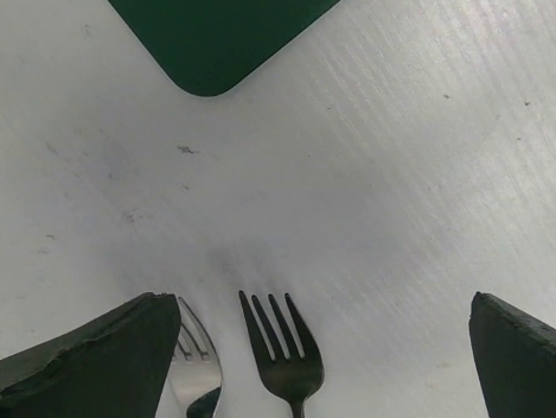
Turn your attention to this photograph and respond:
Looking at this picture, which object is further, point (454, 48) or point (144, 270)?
point (144, 270)

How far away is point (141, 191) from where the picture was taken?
19.1 centimetres

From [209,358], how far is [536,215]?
0.138 meters

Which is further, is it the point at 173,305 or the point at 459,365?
the point at 459,365

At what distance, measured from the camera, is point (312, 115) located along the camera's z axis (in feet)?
0.570

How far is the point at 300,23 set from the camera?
164 millimetres

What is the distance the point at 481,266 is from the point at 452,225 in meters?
0.020

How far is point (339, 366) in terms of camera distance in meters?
0.205

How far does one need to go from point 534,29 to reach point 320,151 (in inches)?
3.02

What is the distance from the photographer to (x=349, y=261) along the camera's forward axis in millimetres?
189

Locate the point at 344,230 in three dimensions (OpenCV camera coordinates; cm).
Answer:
(2.5, 0.9, 18.6)

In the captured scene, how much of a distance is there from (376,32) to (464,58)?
2.9 centimetres

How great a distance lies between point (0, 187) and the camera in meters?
0.199

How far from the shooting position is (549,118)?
0.532 ft

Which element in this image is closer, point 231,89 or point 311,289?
point 231,89

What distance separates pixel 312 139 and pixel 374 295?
6.4 cm

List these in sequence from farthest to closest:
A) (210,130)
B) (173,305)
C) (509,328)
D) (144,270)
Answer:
(144,270), (210,130), (173,305), (509,328)

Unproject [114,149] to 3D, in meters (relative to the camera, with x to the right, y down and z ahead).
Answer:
(-0.057, -0.020, 0.187)

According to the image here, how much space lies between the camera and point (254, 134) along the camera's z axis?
179 millimetres

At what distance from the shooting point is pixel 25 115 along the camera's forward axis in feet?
0.617

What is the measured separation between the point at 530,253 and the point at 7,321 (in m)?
0.209

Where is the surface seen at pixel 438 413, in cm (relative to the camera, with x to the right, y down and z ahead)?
(6.8, 8.8, 20.7)

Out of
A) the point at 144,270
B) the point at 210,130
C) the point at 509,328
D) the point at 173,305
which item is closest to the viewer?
the point at 509,328
